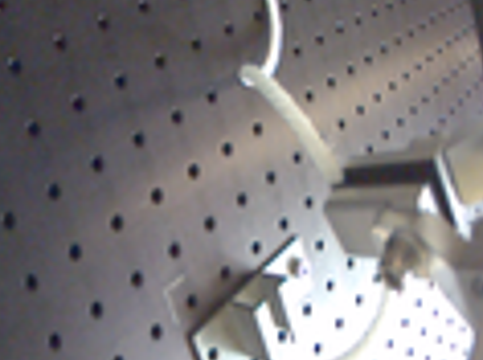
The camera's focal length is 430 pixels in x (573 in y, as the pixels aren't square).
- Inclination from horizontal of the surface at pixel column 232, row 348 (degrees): 1
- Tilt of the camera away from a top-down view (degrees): 35
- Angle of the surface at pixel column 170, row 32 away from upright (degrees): 90
